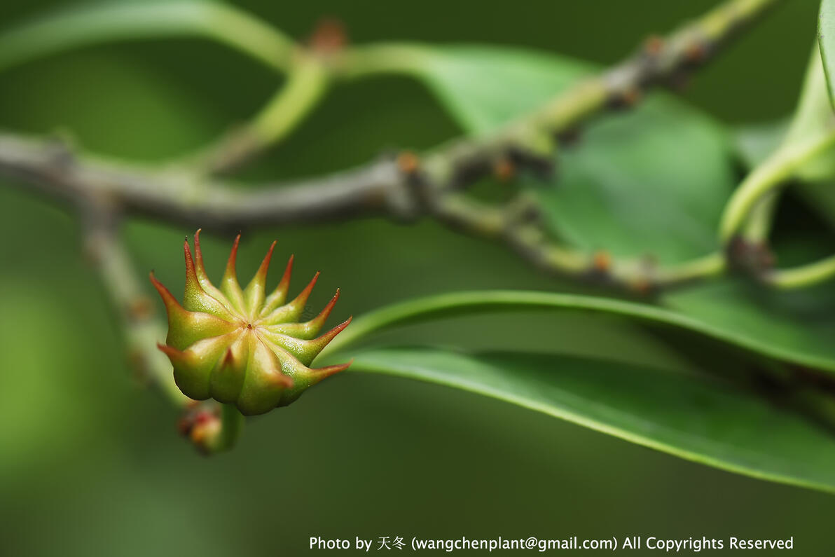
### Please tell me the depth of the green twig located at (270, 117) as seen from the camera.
182 millimetres

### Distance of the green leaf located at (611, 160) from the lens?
164 millimetres

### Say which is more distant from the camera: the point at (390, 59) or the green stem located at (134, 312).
the point at (390, 59)

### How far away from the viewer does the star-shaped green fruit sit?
107 millimetres

